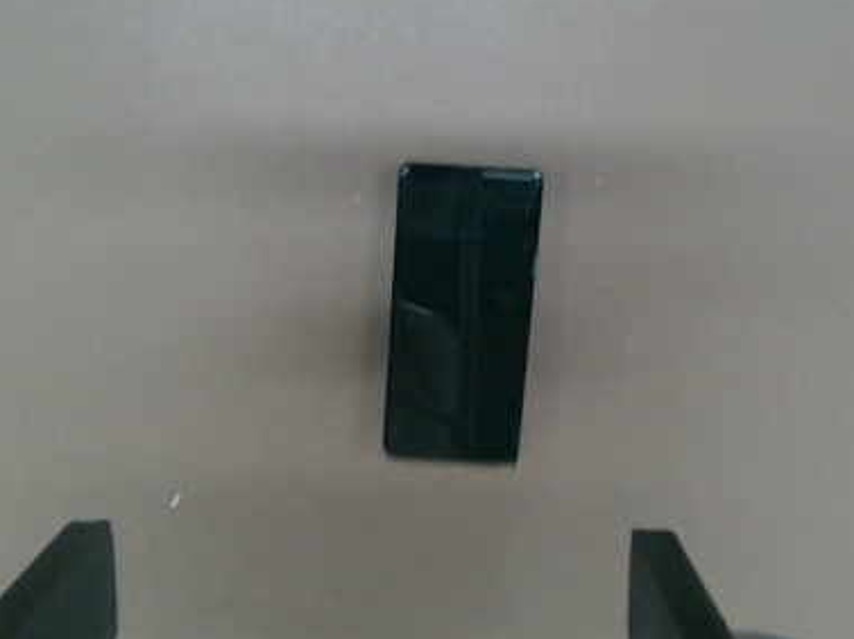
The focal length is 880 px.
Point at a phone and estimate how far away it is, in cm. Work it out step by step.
Position in the image: (465, 313)
Opposite edges: (451, 460), (472, 166)
Size in the image = √((472 - 451)² + (460 - 166)²) = 295 px
True size ≈ 15.9 cm
Depth = focal length × true size / size in the image = 880 × 15.9 / 295 = 47.4 cm
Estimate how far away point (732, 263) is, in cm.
45.2
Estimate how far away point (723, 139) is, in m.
0.44
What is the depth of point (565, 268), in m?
0.45
